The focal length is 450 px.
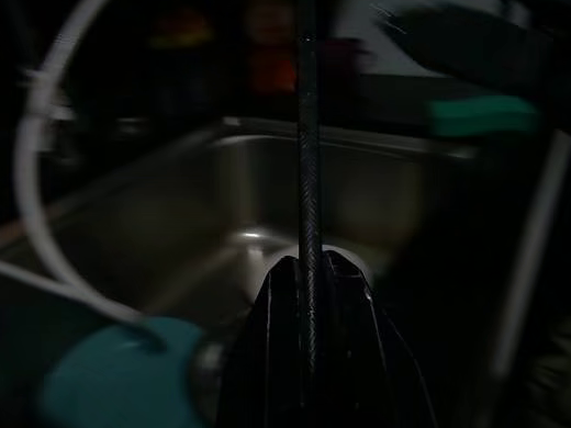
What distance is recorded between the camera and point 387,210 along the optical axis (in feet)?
2.014

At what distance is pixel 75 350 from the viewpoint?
1.695ft

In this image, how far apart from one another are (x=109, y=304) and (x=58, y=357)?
0.161 metres

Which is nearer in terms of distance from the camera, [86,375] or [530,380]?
[86,375]

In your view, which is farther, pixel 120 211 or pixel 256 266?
pixel 256 266

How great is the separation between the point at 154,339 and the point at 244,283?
156 mm

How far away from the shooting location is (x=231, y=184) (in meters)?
0.677

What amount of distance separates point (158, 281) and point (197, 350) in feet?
0.582

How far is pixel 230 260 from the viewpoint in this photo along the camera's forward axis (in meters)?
0.684

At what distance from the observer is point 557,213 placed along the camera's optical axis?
83.0 centimetres

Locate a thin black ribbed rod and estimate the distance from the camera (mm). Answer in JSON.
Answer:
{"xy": [305, 165], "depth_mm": 97}

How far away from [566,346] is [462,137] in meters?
0.564

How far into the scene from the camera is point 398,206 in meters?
0.604

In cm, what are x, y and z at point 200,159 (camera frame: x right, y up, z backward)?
(-12.3, 7.8, -62.9)

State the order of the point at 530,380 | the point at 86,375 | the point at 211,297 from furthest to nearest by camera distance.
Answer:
the point at 530,380 > the point at 211,297 > the point at 86,375

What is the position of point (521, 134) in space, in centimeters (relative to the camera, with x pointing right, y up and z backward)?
(28.0, 9.5, -53.0)

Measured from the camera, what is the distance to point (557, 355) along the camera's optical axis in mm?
861

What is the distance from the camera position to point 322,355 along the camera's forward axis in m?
0.076
